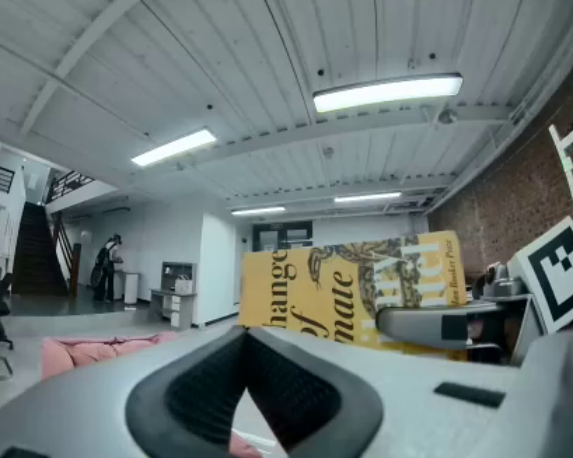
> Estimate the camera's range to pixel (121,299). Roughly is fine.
Approximately 146 inches.
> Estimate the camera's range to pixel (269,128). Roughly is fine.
Approximately 95 inches.
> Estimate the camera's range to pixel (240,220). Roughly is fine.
Approximately 217 inches.
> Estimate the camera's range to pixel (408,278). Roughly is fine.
Approximately 8 inches.
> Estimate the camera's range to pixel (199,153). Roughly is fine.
Approximately 109 inches.
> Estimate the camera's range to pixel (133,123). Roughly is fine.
Approximately 76 inches.
